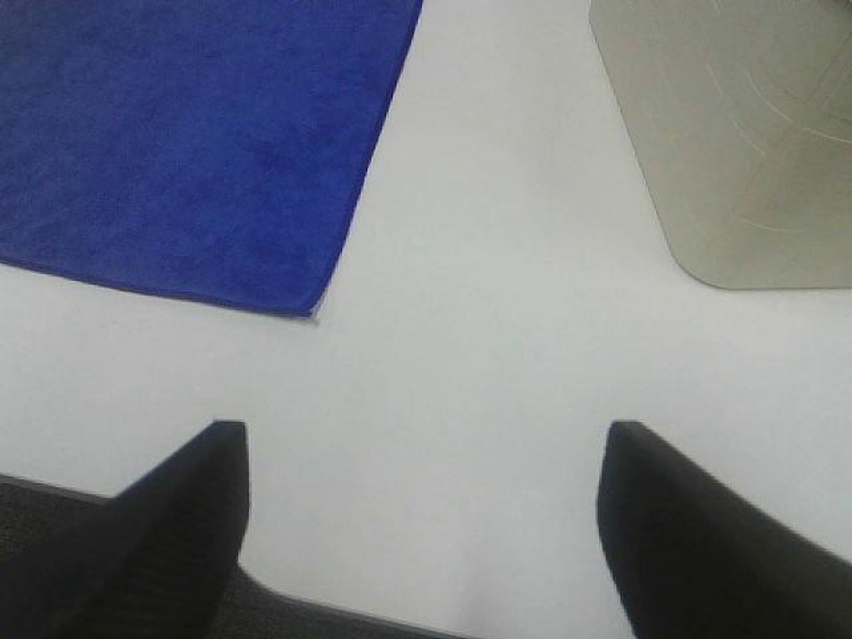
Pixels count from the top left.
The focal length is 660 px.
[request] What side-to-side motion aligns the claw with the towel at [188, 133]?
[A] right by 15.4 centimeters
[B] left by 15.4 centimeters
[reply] B
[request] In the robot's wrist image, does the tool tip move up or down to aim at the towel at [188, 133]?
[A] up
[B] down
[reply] A
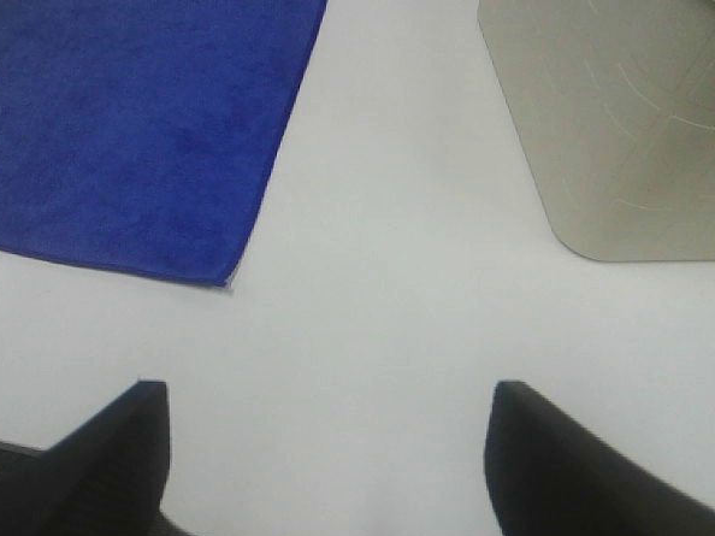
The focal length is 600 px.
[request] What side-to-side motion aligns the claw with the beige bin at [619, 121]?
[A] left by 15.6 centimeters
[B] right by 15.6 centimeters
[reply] B
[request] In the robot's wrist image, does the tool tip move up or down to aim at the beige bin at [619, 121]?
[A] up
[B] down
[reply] A
